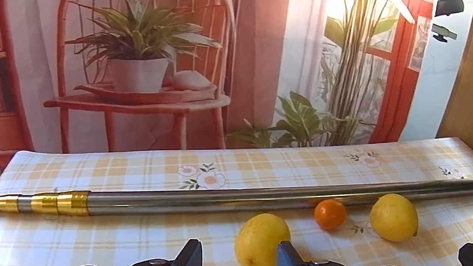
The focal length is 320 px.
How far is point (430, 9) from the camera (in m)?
0.62
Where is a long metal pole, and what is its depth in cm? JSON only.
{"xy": [75, 203], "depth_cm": 34.0}
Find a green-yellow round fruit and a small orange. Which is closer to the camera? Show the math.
Green-yellow round fruit: pixel (258, 238), depth ≈ 29.1 cm
Small orange: pixel (329, 213), depth ≈ 35.6 cm
Comparison: 29.1 < 35.6
Answer: green-yellow round fruit
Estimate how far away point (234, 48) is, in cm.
67.9
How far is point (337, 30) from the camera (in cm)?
66.2
